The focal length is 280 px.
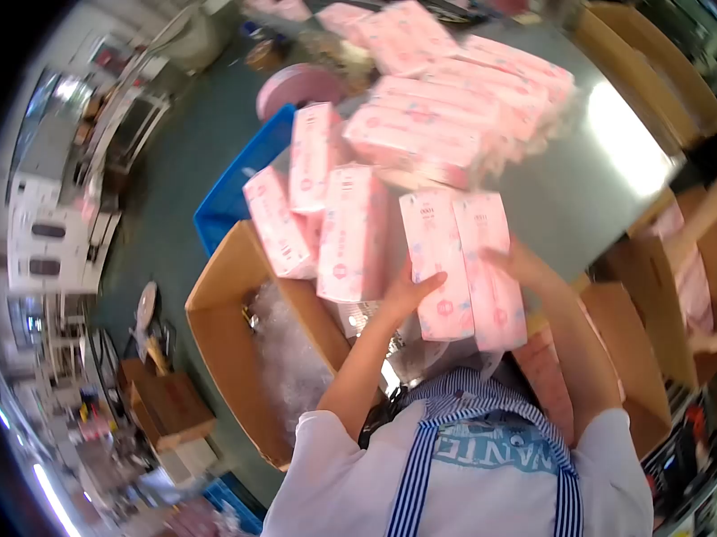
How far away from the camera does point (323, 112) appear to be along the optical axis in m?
0.530

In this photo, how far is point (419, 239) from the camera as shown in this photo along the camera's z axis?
44.6cm

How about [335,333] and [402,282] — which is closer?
[402,282]

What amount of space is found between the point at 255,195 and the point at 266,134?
30.04 inches

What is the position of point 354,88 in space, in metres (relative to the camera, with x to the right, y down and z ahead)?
(-0.029, -0.497, 0.644)

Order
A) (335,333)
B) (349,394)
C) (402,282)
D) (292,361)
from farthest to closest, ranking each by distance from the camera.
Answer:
(292,361), (335,333), (402,282), (349,394)

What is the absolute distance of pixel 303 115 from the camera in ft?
1.805

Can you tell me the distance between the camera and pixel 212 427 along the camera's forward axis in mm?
1894

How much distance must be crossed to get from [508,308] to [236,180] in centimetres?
129.7

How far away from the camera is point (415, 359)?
0.557 m

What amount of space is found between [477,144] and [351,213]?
265 millimetres

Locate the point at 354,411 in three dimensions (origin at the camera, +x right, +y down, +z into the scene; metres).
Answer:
(-0.011, 0.213, 0.376)

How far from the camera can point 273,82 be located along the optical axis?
46.46 inches

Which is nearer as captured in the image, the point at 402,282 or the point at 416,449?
the point at 416,449

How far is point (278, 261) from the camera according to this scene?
53.7 centimetres

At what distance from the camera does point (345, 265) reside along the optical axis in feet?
1.605

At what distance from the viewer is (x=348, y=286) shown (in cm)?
48.3

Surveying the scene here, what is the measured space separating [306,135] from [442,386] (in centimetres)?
57.5

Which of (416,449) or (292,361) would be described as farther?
(292,361)

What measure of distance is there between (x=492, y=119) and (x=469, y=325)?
1.256 feet

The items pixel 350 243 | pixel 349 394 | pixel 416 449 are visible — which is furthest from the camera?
pixel 350 243

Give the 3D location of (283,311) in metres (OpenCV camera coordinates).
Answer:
(-0.247, 0.136, 0.870)

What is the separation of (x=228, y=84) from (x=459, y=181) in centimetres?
252.1
